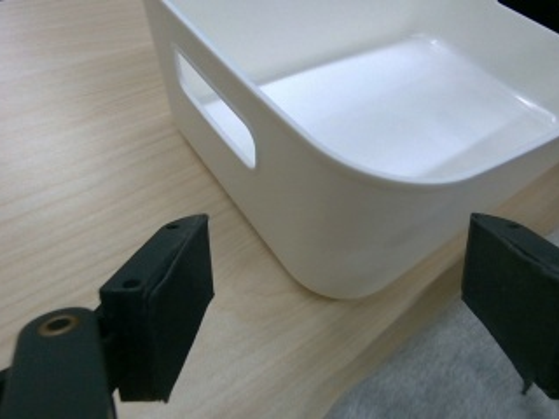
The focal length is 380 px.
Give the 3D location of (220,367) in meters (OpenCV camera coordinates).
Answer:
(-0.024, 0.066, 0.160)

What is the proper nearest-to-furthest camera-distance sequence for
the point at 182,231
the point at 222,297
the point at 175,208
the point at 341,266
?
the point at 182,231
the point at 341,266
the point at 222,297
the point at 175,208

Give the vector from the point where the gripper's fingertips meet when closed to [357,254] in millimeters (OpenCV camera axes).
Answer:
(12, 10, 32)

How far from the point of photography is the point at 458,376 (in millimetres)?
135

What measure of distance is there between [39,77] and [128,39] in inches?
2.98

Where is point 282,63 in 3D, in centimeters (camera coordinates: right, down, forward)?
(0.3, -11.0, 28.6)

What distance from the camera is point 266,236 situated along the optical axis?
188 millimetres

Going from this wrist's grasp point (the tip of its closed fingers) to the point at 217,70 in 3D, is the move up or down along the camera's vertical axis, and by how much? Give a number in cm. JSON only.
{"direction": "up", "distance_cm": 5.8}

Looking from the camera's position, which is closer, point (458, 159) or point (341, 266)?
point (341, 266)

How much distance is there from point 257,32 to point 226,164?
0.394 feet

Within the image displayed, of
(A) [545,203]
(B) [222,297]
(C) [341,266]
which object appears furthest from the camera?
(A) [545,203]

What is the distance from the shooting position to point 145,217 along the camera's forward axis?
0.668 feet

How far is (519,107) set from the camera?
0.301 metres

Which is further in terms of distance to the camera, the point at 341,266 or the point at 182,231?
the point at 341,266

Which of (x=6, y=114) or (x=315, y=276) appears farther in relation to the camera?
(x=6, y=114)

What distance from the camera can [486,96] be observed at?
30.5cm

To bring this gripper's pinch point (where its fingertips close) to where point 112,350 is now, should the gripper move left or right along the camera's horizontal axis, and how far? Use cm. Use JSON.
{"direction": "left", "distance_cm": 4.8}

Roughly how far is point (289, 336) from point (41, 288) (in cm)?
11.2

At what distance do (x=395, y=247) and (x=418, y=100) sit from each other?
18.9cm

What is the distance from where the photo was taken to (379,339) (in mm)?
172

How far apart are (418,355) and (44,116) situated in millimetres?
250

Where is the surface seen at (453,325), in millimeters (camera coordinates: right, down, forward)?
(71, 47, 148)

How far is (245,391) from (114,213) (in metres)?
0.112

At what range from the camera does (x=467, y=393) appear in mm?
132

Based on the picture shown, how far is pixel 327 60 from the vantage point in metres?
0.309

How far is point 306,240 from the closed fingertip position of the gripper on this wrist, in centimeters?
4.0

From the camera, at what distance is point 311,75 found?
0.296 m
